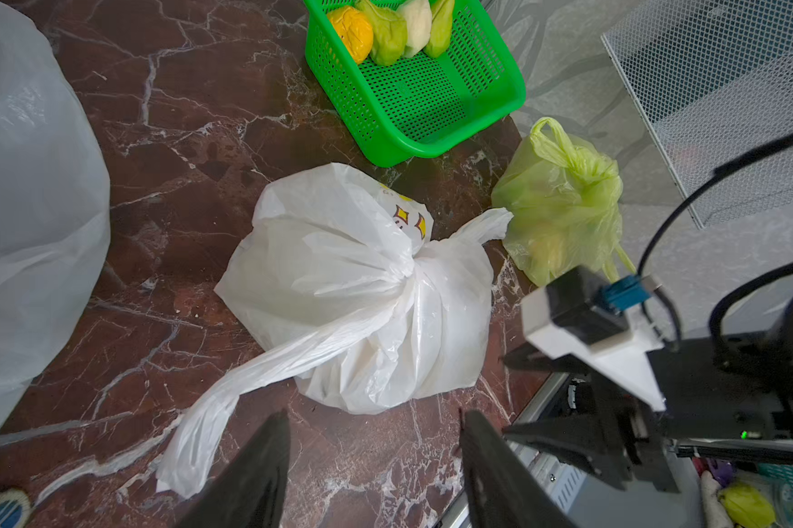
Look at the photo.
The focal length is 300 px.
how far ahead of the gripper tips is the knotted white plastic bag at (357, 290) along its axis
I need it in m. 0.123 metres.
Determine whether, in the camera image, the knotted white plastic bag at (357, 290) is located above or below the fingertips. Above.
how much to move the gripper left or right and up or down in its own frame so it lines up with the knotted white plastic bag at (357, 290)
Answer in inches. 0.5 inches to the left; 1.3 inches down.
